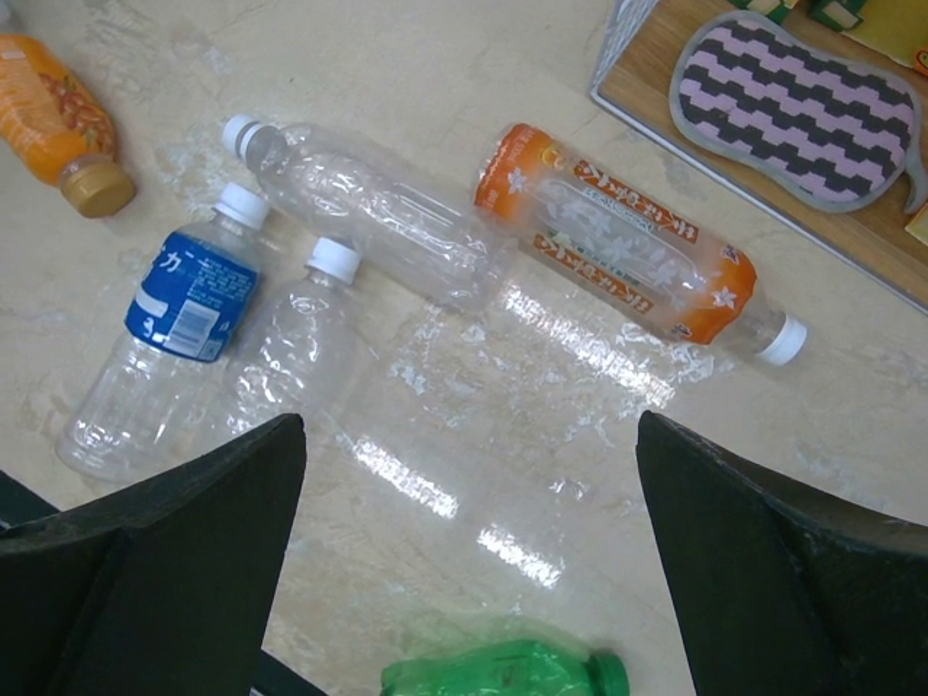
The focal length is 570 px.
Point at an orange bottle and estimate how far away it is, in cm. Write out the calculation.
Location: (688, 286)
Opposite edges: (486, 165), (797, 351)
Span in the image = √((797 − 486)² + (351 − 165)²) = 362 px
Physical span ≈ 21.7 cm
Depth = focal length × physical span / span in the image = 570 × 21.7 / 362 = 34.2 cm
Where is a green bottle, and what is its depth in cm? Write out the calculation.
Location: (519, 667)
Opposite edges: (389, 667), (624, 667)
Span in the image = 624 − 389 = 235 px
Physical span ≈ 15.3 cm
Depth = focal length × physical span / span in the image = 570 × 15.3 / 235 = 37.1 cm
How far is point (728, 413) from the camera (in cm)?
38.8
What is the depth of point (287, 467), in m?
0.14
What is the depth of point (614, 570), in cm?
39.3
